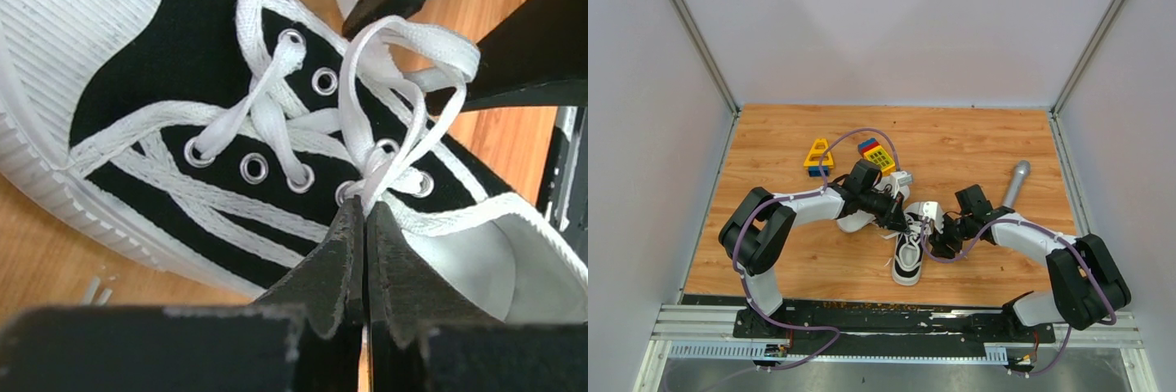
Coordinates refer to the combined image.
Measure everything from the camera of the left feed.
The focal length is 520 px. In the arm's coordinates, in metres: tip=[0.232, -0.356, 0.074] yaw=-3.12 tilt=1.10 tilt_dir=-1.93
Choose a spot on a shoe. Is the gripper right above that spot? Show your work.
Shoe: pixel (154, 97)
Where the gripper would land: (267, 204)
Error right in the image ≈ -0.054 m
Error up in the image ≈ 0.030 m
Image right, in the arm's axes = (cos(yaw), sin(yaw)) = (cos(-3.12), sin(-3.12)) = (-1.000, -0.022)
Image up, in the arm's axes = (-sin(yaw), cos(yaw)) = (0.022, -1.000)
Move = error right · image right + error up · image up = -0.054 · (-1.000, -0.022) + 0.030 · (0.022, -1.000) = (0.055, -0.029) m
Goal = tip + move = (0.232, -0.356) + (0.055, -0.029) = (0.287, -0.385) m
Length of the move = √(0.055² + (-0.029)²) = 0.062 m
Lined up (within 0.02 m)? 0.062 ≥ 0.02, so no
